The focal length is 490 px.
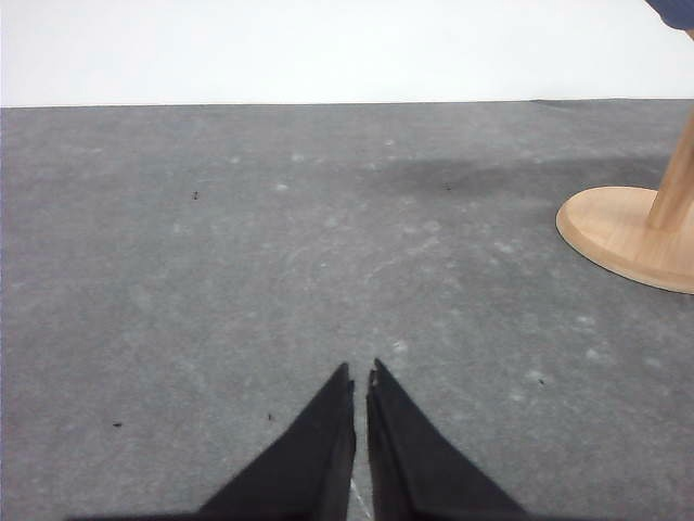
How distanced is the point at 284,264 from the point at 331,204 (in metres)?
0.10

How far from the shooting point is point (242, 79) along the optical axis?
26.38 inches

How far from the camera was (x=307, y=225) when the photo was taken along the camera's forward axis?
0.41m

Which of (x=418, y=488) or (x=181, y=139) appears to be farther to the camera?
(x=181, y=139)

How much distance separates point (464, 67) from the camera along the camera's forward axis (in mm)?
706

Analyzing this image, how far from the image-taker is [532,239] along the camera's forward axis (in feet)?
1.32

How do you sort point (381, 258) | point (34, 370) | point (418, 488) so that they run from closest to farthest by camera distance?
point (418, 488), point (34, 370), point (381, 258)

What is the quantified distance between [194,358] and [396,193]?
0.835 feet

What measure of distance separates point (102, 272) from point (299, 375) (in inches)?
6.77

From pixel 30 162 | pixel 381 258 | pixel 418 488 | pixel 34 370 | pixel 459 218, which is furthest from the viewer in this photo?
pixel 30 162

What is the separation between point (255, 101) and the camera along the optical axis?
68.8 cm

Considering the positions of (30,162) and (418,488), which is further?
(30,162)

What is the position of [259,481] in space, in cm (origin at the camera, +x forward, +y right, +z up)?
(7.7, -1.6, -3.4)

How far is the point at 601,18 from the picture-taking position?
0.70 metres

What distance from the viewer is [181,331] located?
0.30 m

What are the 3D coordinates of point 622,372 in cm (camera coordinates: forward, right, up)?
(28.2, 14.9, -6.4)

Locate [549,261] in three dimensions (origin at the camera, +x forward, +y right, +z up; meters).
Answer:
(0.376, 0.143, -0.001)

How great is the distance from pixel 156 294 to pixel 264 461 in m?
0.27

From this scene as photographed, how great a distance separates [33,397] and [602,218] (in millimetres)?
414

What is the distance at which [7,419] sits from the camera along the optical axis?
0.790 ft

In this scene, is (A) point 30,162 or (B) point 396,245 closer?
(B) point 396,245

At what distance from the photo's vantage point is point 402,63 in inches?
27.16

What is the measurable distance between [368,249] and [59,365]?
8.45 inches
